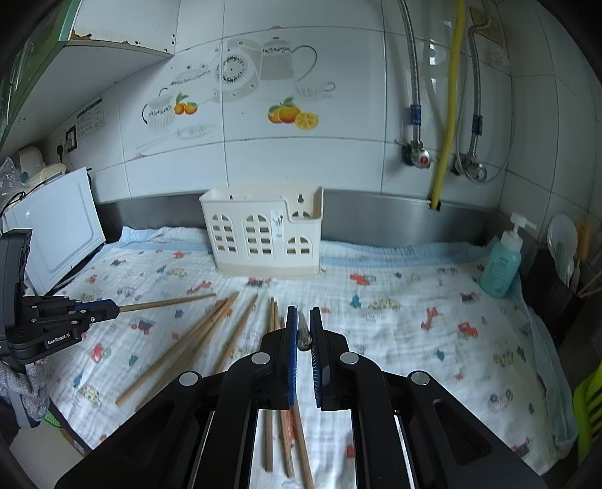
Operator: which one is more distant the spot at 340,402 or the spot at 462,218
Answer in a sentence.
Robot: The spot at 462,218 lies farther out.
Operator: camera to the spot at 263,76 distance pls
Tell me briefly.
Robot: Looks like 35.0 cm.
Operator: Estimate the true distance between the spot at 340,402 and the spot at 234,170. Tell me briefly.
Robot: Best guess: 48.9 cm.
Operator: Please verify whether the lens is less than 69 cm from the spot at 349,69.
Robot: yep
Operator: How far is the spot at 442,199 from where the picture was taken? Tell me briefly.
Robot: Around 43.0 cm.
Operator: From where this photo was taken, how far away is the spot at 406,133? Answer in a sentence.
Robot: Its depth is about 37.7 cm.
